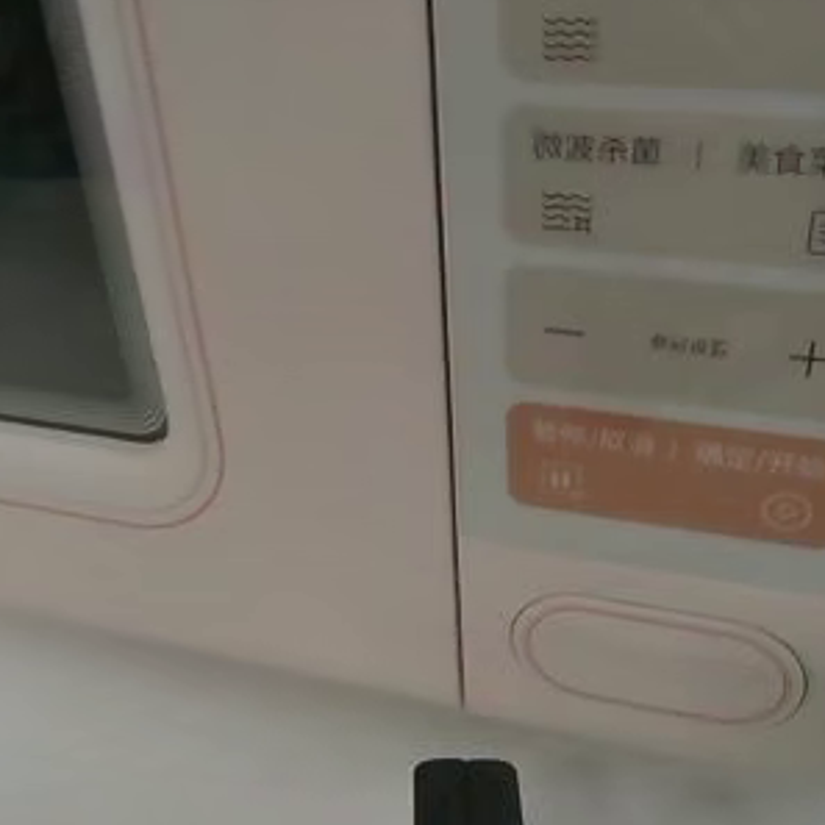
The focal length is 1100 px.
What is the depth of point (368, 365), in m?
0.200
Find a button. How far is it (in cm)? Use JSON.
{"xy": [662, 665], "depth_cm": 21.7}
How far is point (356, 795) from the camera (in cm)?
25.0
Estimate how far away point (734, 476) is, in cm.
18.8
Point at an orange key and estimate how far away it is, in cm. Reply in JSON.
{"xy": [681, 476], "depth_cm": 19.1}
